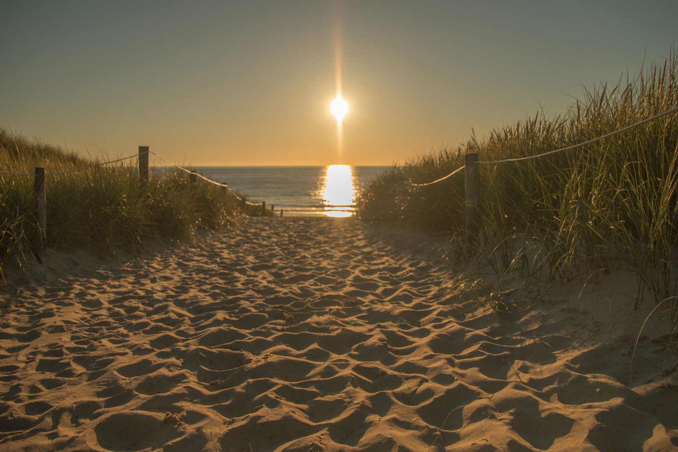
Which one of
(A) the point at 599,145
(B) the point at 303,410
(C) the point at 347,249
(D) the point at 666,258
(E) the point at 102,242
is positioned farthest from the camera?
(C) the point at 347,249

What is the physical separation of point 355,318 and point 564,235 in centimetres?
185

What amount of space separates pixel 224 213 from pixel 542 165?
692 cm

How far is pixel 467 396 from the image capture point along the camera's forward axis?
80.4 inches

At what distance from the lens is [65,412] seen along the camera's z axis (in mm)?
1917

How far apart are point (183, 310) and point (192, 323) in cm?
38

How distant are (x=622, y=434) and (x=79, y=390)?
2.76 meters

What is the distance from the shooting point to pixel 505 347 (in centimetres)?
257

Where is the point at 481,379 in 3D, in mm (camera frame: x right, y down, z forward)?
(833, 898, 2176)

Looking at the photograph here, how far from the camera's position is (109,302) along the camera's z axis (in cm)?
360

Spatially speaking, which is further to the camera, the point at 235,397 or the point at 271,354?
the point at 271,354

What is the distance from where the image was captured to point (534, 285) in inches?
128

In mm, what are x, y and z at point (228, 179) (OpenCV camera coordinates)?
(-20977, -8709, 70495)

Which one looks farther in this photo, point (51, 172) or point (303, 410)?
point (51, 172)

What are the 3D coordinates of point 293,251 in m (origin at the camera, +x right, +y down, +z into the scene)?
(-0.77, 0.43, 6.30)

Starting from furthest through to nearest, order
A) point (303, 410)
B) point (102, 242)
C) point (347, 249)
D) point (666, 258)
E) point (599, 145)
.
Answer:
1. point (347, 249)
2. point (102, 242)
3. point (599, 145)
4. point (666, 258)
5. point (303, 410)

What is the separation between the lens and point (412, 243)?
617 cm

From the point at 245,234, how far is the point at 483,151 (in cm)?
501

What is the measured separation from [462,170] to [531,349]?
3.83 m

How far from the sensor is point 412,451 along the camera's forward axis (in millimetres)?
1646

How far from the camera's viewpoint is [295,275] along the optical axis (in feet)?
15.5

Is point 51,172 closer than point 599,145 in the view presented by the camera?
No

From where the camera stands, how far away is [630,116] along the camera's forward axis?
3.34 metres
